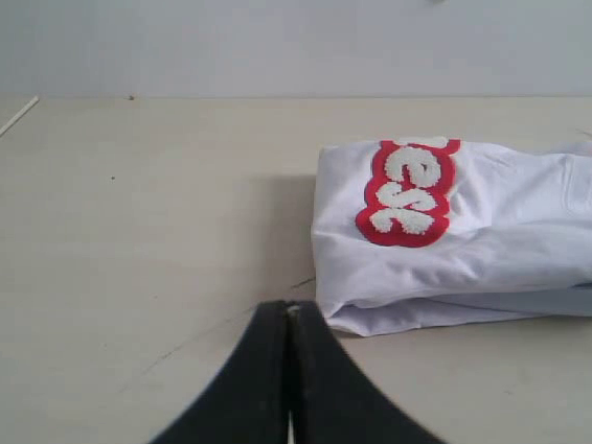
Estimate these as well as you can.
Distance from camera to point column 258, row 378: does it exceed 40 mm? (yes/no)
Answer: yes
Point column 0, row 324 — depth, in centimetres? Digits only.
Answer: 36.0
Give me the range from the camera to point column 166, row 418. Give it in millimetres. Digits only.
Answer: 303
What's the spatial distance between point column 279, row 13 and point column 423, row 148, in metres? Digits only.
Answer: 0.278
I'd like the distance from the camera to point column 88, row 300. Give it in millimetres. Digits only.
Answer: 378
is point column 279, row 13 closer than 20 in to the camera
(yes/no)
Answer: no
